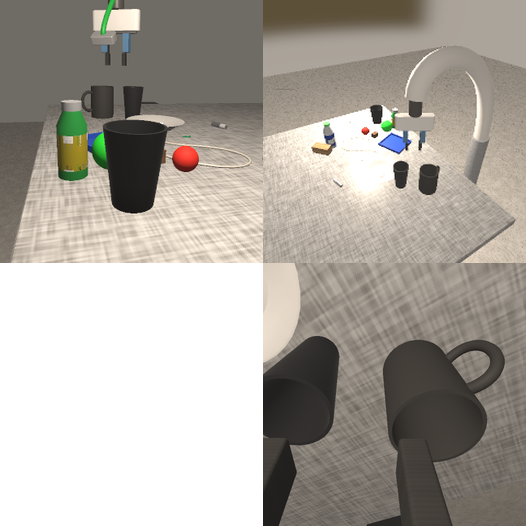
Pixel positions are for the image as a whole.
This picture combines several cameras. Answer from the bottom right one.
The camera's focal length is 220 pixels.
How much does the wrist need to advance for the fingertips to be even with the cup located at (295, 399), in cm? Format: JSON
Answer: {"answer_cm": 11.4}
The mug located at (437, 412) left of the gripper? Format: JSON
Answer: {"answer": false}
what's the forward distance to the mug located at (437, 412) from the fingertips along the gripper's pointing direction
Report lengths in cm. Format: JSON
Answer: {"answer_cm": 13.0}
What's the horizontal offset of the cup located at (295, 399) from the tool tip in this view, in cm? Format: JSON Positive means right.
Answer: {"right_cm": -6.2}
